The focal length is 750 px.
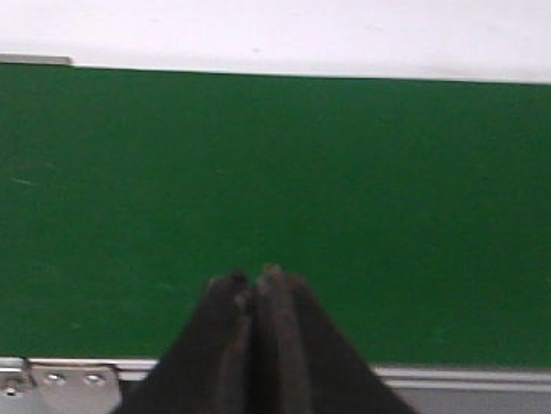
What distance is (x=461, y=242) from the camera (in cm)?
33.5

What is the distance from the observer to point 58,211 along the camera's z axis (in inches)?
12.82

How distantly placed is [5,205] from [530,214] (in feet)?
0.768

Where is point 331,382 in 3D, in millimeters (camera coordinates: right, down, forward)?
(6, 19, 85)

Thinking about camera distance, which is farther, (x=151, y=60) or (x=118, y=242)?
(x=151, y=60)

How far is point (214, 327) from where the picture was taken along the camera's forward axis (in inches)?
3.94

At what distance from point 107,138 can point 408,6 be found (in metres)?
0.250

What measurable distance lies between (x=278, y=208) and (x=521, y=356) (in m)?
0.116

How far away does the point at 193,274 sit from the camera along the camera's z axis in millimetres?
316

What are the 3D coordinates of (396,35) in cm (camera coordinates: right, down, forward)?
(7.9, -11.2, 48.7)

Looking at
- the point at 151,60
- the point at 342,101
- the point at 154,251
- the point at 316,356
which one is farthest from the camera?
the point at 151,60

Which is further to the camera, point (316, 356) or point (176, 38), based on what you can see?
point (176, 38)

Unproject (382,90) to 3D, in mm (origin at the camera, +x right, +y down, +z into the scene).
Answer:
(54, -58, 375)

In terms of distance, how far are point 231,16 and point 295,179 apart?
183mm

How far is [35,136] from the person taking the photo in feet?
1.129

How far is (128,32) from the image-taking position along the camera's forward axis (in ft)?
1.536

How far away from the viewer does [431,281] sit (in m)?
0.323

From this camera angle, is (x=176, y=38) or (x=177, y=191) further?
(x=176, y=38)

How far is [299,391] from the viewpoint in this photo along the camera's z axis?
0.084 meters

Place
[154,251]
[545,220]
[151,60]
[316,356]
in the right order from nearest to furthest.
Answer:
[316,356], [154,251], [545,220], [151,60]

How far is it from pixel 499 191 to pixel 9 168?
0.224 meters

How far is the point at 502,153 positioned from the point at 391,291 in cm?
9.5

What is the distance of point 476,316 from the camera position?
317 mm
